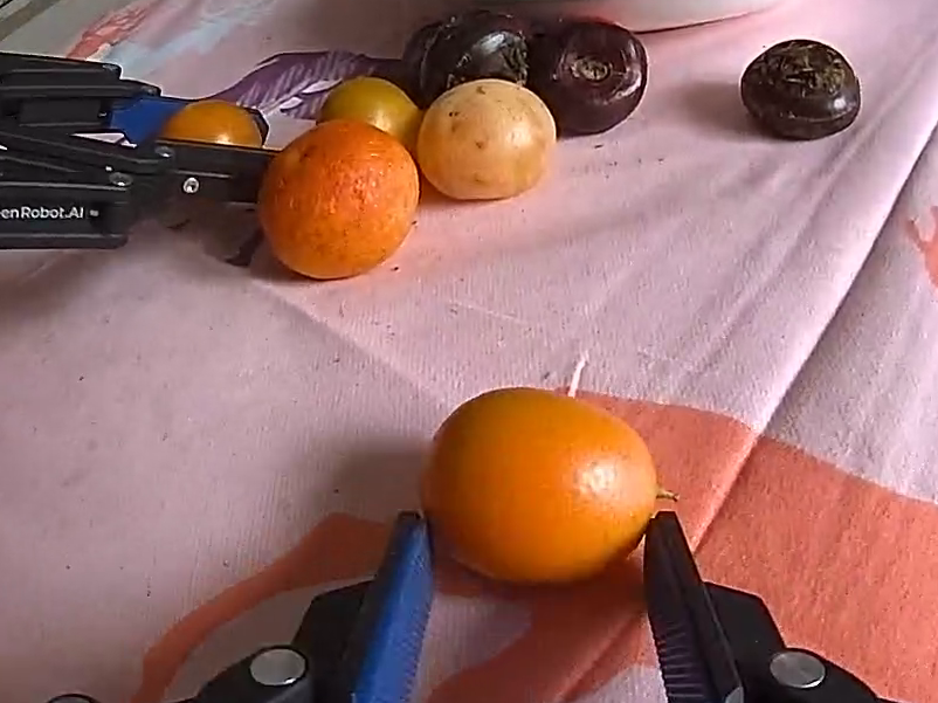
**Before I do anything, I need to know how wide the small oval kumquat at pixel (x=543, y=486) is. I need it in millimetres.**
38 mm

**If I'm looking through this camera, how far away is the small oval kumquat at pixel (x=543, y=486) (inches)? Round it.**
4 in

